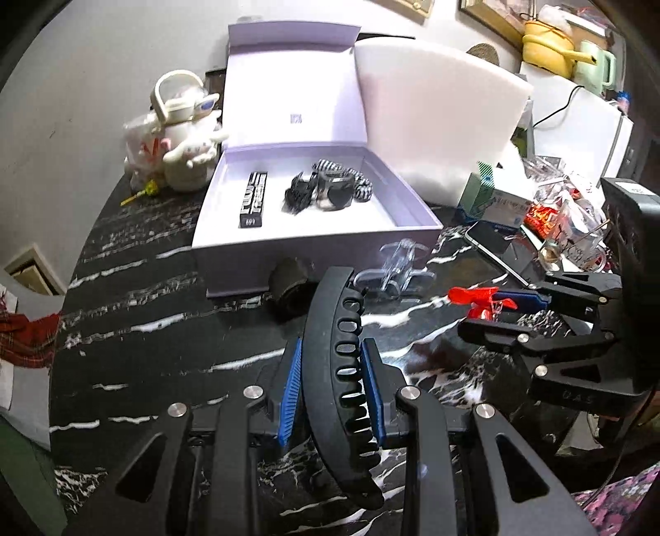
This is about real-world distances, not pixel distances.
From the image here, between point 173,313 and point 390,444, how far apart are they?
20.9cm

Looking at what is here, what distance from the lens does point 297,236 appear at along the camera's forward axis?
19.0 cm

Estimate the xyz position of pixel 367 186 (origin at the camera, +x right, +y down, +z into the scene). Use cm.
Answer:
(5.2, -12.5, 32.3)

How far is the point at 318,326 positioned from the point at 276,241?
0.304 ft

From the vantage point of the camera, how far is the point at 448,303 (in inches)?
9.17

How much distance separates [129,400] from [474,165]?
0.491 m

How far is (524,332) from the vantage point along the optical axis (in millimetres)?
116

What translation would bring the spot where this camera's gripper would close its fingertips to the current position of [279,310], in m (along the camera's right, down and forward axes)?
(-0.042, -0.008, 0.082)

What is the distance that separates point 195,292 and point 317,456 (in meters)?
0.177

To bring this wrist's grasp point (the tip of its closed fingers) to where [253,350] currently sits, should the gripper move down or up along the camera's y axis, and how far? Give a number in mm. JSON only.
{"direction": "down", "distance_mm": 21}

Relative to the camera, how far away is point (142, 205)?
1.029 ft

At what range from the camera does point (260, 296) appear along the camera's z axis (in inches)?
8.69

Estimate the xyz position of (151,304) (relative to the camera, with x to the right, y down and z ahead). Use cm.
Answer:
(-17.2, 2.4, 20.0)

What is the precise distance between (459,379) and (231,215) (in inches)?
11.97

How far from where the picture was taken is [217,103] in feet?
1.308

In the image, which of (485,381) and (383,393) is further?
(485,381)

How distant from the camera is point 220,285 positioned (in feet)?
0.685

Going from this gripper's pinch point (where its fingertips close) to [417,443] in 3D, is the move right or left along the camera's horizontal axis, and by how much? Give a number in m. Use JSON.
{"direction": "right", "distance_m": 0.025}

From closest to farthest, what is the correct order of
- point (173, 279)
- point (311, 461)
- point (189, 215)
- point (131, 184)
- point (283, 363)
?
point (283, 363) < point (311, 461) < point (173, 279) < point (189, 215) < point (131, 184)

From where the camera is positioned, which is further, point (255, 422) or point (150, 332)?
point (150, 332)

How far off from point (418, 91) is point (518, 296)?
0.982 feet

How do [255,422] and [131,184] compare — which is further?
[131,184]

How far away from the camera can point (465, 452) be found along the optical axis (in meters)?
0.060

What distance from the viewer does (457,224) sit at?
1.098ft

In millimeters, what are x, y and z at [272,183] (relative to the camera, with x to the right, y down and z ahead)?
(-83, -143, 352)

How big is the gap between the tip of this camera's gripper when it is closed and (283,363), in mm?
38

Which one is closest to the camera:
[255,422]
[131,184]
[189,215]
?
[255,422]
